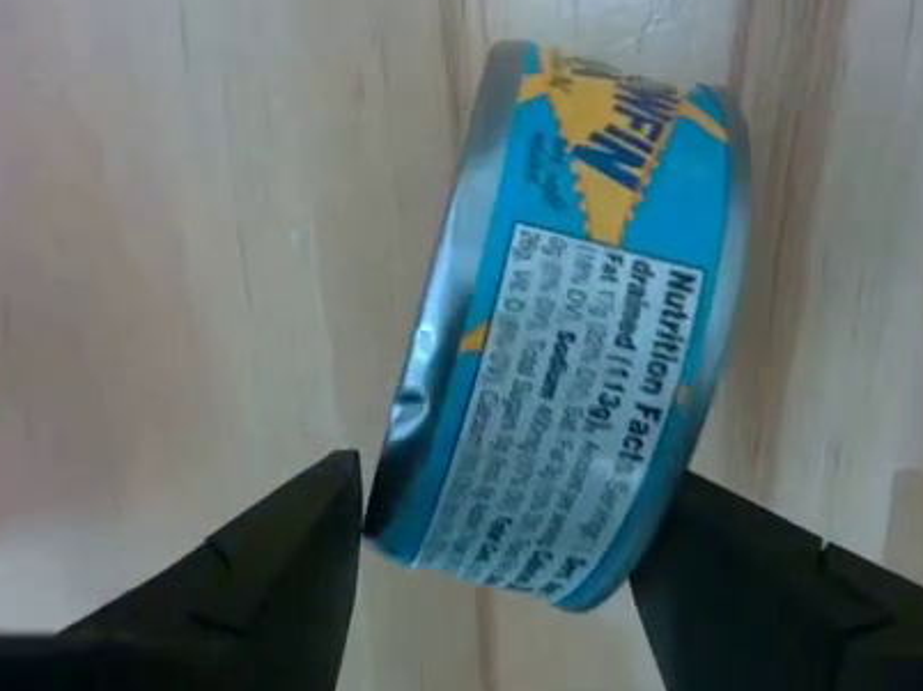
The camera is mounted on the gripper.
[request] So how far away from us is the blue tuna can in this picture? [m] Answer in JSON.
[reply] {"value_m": 0.08}
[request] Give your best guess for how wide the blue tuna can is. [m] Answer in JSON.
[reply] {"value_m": 0.03}
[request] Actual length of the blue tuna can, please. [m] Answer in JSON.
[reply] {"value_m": 0.07}
